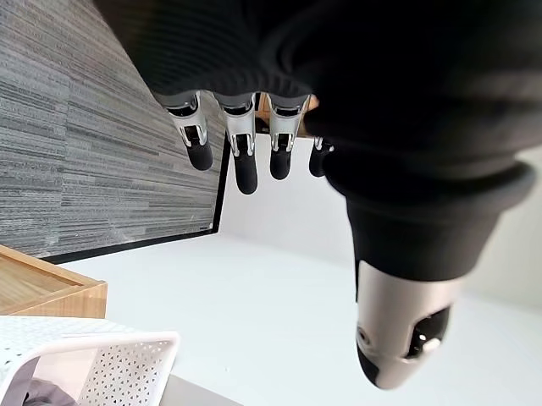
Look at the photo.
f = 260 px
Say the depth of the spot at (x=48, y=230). roughly 26.7 inches
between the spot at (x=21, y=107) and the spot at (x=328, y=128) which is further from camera the spot at (x=21, y=107)
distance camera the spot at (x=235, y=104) roughly 5.0 inches
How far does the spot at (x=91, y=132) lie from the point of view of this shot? roughly 28.8 inches
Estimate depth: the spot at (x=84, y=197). roughly 29.6 inches
